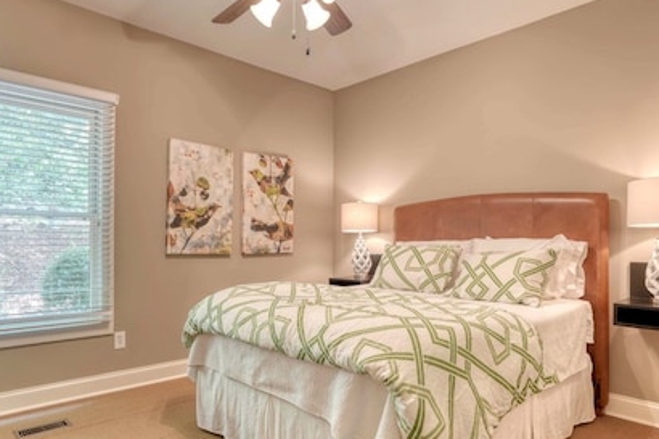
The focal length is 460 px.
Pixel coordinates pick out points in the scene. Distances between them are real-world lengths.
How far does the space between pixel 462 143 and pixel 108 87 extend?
2793 mm

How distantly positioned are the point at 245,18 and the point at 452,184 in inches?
82.7

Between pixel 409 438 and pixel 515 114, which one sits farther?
pixel 515 114

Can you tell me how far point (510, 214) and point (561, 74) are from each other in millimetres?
1021

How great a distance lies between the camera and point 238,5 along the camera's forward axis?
8.29ft

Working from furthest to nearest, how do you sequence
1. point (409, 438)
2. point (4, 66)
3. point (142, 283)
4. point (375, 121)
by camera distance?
point (375, 121) → point (142, 283) → point (4, 66) → point (409, 438)

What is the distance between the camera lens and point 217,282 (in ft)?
12.6

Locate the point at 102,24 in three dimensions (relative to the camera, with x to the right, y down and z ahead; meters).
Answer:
(-1.64, -1.39, 3.21)

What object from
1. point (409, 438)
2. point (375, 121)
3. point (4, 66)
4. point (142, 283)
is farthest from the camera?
point (375, 121)

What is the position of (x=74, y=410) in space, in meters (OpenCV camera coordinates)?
(-1.64, 1.23, 2.73)

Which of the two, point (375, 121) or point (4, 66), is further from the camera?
point (375, 121)

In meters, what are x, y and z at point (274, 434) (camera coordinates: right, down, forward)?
(-0.26, 1.00, 2.05)

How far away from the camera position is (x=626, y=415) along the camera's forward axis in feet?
9.86

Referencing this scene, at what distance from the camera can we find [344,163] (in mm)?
4835

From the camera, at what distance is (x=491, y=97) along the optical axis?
375 cm

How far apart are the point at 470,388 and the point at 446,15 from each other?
8.81ft

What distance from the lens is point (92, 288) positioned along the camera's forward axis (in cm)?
308

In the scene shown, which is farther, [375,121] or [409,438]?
[375,121]

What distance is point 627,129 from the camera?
313 cm

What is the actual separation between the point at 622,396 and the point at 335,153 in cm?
319

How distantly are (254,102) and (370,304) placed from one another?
2.60 meters

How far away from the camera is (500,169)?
12.1 ft

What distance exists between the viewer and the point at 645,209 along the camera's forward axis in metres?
2.70
